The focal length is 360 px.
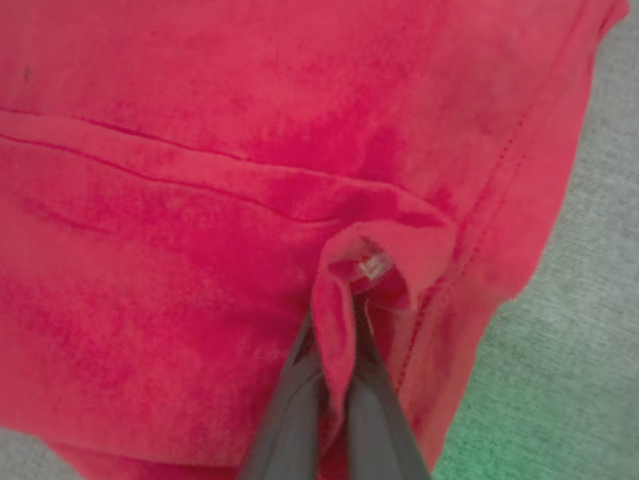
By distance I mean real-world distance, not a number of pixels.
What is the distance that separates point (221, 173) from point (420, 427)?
0.09 m

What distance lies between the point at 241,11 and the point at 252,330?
99 mm

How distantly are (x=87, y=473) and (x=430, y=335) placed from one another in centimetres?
10.5

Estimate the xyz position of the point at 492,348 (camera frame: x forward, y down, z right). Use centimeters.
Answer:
(9.5, 3.0, 4.7)

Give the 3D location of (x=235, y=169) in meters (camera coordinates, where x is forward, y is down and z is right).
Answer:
(0.104, -0.020, -0.024)

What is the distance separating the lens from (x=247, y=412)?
93mm

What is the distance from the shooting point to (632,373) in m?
0.09

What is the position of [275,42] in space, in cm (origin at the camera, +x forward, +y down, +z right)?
(11.1, -6.2, -1.3)

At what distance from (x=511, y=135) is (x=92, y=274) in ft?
0.42

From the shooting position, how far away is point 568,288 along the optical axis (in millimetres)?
96

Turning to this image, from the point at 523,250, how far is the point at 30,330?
0.14 m

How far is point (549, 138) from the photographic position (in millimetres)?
99

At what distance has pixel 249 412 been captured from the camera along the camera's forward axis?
93 millimetres

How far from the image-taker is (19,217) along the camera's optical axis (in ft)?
0.36

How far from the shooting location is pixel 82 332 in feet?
0.33

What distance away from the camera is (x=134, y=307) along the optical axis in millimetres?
101

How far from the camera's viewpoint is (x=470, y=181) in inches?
3.85

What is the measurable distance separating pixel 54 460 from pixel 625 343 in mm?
170
